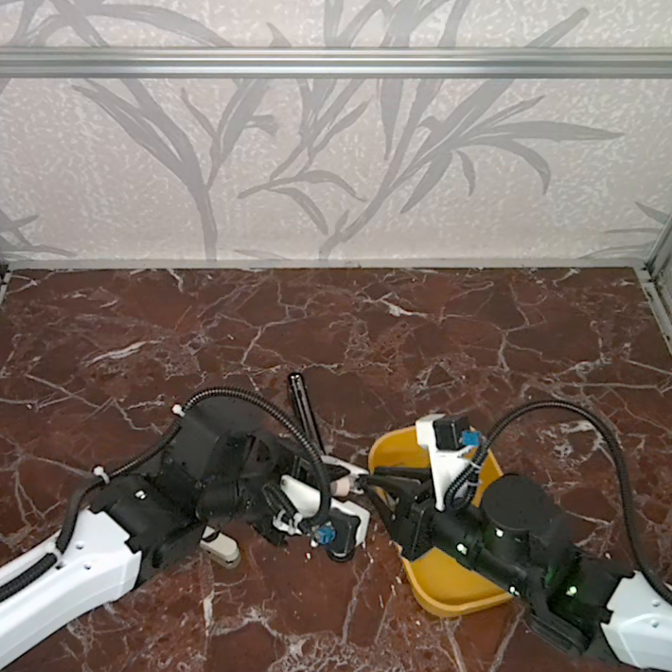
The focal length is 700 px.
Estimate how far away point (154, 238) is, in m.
1.237
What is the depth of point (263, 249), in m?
1.257
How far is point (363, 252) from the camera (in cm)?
126.3
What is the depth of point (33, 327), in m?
1.156
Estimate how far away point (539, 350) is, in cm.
112.8
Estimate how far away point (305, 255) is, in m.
1.265
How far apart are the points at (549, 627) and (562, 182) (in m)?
0.779
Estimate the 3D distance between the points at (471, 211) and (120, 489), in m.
0.831
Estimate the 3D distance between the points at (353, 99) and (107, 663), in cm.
82.7
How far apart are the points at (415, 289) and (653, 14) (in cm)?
52.7
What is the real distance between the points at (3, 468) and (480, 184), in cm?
86.3
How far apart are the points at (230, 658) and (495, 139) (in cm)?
83.5
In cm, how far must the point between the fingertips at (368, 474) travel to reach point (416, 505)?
10.8
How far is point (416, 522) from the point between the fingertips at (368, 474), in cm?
11.2
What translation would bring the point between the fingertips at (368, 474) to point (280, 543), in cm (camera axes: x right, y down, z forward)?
-9.8, 4.7, -10.0
